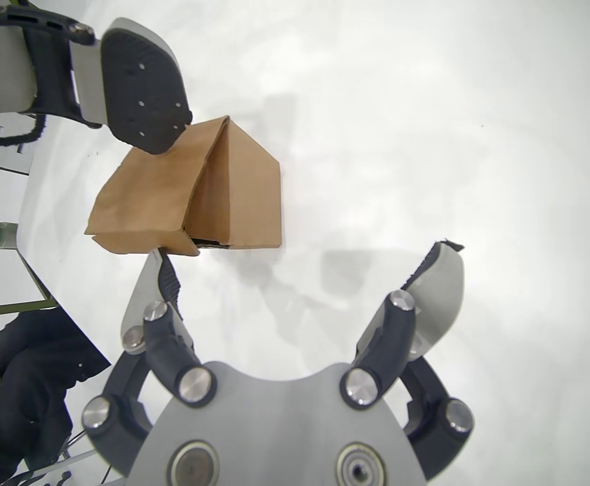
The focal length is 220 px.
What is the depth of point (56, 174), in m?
0.359
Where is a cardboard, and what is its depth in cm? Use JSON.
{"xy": [214, 191], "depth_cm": 13.7}
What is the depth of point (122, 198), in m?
0.134
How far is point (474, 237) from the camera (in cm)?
15.7
